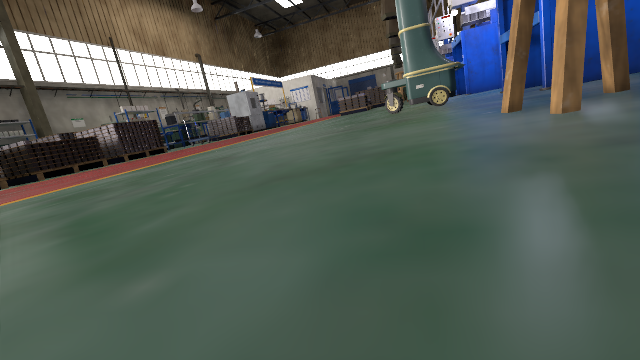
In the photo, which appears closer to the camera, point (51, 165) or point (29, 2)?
point (51, 165)

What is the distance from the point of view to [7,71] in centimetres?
870.7

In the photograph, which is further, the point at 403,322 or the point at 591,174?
the point at 591,174

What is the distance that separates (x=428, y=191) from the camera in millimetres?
311

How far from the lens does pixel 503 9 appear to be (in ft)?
6.68

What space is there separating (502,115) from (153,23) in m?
17.44

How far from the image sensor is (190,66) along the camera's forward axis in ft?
53.81

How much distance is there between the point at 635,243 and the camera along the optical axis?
158 millimetres

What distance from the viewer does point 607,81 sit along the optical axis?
32.94 inches

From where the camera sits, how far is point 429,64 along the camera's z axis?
210.8 cm

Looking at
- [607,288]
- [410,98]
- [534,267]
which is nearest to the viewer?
[607,288]

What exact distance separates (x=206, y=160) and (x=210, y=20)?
2092.7 cm

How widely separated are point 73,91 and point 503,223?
1375.6cm

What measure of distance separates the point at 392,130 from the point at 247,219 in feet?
2.67

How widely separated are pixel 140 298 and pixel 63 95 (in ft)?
43.83

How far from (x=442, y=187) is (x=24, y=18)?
13845mm

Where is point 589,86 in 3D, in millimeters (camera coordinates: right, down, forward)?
(1078, -374, 1194)

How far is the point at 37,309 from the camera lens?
224 millimetres

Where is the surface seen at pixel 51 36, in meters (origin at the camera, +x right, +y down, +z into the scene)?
(-8.914, -4.764, 9.910)

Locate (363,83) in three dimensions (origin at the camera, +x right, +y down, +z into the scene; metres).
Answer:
(3.868, -8.580, 26.542)

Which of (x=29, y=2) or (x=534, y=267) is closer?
(x=534, y=267)

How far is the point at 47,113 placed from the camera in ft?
31.32

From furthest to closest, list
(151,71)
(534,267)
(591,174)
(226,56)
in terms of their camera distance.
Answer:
1. (226,56)
2. (151,71)
3. (591,174)
4. (534,267)
